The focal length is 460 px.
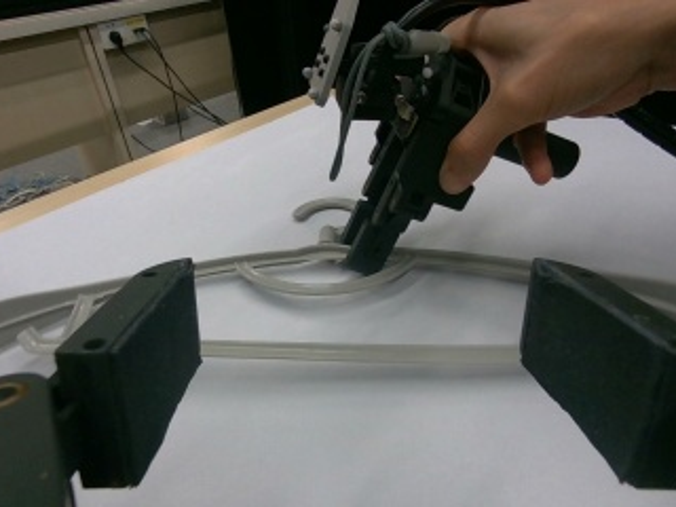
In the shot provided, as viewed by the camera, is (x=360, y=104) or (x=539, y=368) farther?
(x=360, y=104)

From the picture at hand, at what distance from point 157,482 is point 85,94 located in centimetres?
162.8

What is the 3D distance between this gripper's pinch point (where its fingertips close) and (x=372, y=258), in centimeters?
17.5

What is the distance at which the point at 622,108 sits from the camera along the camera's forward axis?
0.254 metres

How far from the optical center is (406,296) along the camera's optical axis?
29.1cm

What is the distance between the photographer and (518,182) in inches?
15.91

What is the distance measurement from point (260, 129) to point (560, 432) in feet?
1.496

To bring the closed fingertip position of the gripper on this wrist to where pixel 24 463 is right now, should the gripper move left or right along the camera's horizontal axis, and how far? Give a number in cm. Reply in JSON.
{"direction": "left", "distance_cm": 4.1}

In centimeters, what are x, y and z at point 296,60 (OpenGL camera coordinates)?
(-12.5, 58.3, -137.5)

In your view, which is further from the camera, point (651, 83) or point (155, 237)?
point (155, 237)

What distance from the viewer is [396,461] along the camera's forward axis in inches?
7.93

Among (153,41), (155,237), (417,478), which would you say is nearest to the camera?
(417,478)

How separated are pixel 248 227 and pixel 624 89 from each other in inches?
10.43

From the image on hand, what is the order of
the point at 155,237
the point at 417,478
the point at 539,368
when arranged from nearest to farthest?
the point at 539,368 → the point at 417,478 → the point at 155,237

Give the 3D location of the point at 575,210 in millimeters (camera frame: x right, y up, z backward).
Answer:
(185, 34, -362)

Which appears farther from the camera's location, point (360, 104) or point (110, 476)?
point (360, 104)

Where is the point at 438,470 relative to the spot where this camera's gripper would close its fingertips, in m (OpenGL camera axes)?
(0.037, -0.086, -0.084)

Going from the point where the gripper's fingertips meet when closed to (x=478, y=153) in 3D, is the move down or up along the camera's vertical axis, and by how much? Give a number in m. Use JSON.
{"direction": "up", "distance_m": 0.058}

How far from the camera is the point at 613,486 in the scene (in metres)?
0.188

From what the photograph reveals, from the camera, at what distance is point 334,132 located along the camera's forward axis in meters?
0.531

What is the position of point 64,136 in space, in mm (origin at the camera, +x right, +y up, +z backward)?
(-919, 394, -1500)

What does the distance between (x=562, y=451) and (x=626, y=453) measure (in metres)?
0.147

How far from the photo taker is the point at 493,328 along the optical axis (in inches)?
10.40

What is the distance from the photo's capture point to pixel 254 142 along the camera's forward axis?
0.524m

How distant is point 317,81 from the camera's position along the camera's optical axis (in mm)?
252

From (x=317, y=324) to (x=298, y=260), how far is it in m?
0.056

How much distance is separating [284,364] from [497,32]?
8.24 inches
